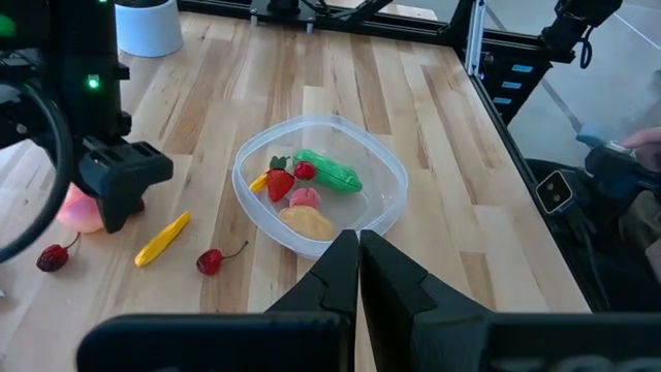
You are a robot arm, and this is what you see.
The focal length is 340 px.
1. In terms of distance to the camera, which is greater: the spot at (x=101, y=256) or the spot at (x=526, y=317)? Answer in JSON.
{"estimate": "spot at (x=101, y=256)"}
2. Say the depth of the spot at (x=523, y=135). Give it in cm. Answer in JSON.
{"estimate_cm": 198.8}
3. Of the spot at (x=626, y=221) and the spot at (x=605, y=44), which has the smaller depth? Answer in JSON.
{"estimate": "spot at (x=626, y=221)"}
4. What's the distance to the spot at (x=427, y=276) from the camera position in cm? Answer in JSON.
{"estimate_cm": 7.1}
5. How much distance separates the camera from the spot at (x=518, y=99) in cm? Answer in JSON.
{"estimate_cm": 80.8}
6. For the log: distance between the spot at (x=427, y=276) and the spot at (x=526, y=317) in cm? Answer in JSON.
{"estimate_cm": 3.7}
